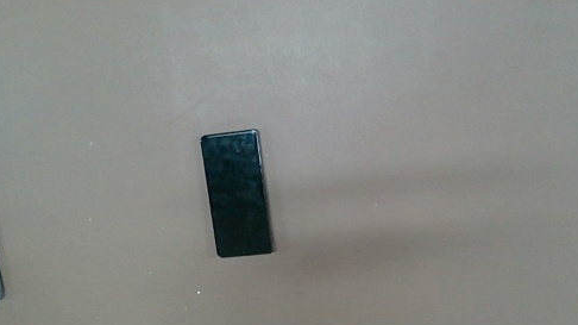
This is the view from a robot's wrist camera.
> In the real world, how long is the slim black phone?
That's around 15.8 centimeters.
> What would you say the width of the slim black phone is?
Somewhere near 7.0 centimeters.
> Depth reading at the slim black phone?
About 57.3 centimeters.
